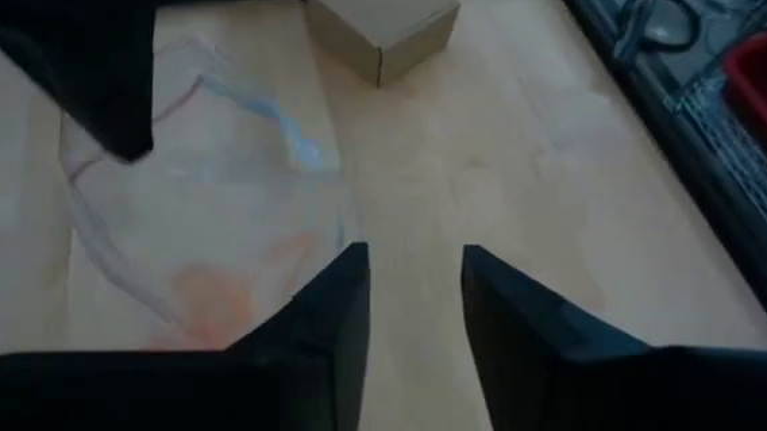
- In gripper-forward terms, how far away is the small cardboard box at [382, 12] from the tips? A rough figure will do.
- 338 millimeters
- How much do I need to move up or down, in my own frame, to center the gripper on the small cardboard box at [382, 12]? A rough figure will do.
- Up by 66 millimeters
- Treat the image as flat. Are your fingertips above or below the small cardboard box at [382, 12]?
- Below
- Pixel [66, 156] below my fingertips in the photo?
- No
